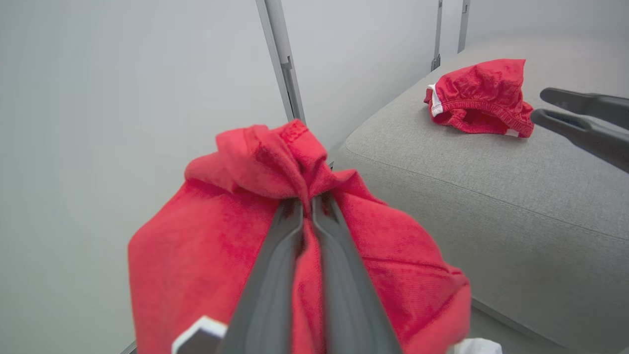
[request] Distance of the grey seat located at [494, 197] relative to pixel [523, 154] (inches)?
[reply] 3.7 in.
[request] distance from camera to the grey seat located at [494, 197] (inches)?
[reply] 13.9 in.
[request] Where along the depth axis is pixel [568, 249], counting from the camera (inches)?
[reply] 11.6 in.
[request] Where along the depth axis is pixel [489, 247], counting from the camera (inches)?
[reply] 14.4 in.
